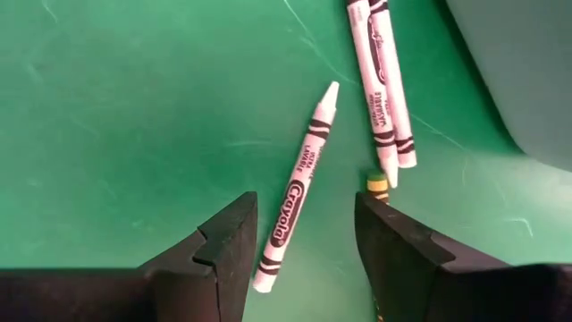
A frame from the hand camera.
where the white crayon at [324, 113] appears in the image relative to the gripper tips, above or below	above
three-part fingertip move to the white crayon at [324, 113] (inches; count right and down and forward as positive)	[0.3, -1.2, 0.9]
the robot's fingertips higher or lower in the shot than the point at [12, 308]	higher
